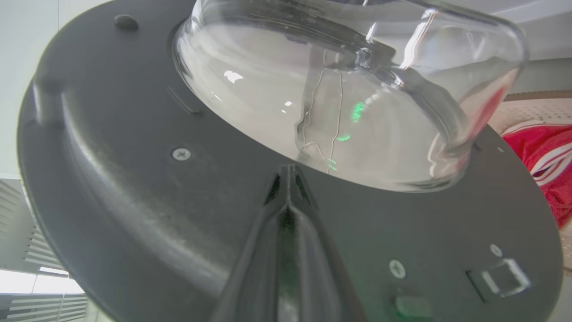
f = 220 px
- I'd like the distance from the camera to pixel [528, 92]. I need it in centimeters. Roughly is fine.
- 33 centimeters
